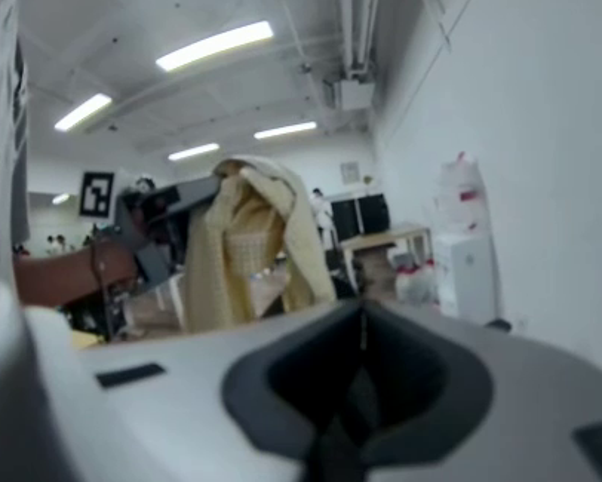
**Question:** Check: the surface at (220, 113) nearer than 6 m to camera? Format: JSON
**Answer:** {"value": true}

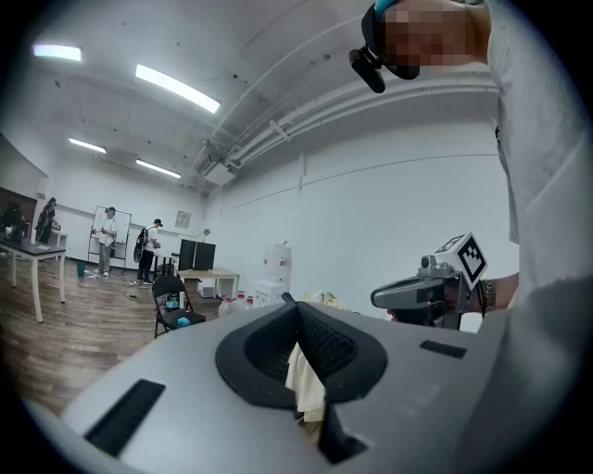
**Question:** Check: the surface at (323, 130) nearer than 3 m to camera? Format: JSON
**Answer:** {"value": true}

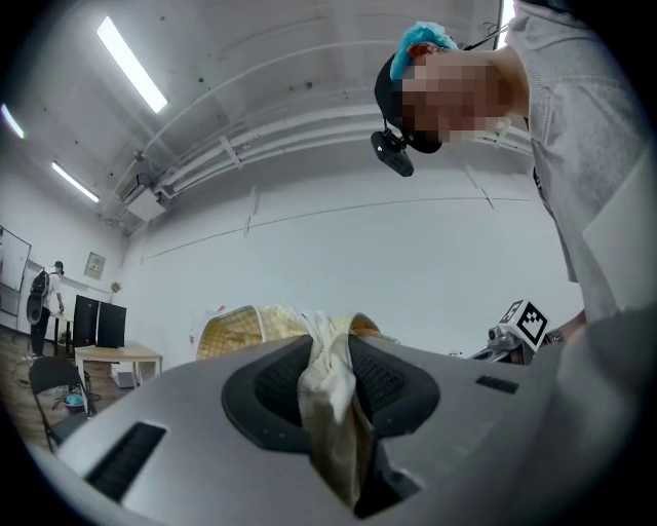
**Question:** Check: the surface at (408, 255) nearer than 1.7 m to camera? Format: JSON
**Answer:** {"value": true}

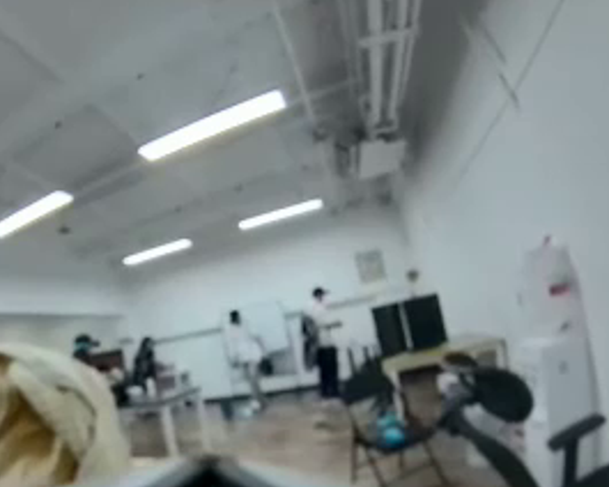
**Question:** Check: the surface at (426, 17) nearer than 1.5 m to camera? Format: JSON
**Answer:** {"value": false}

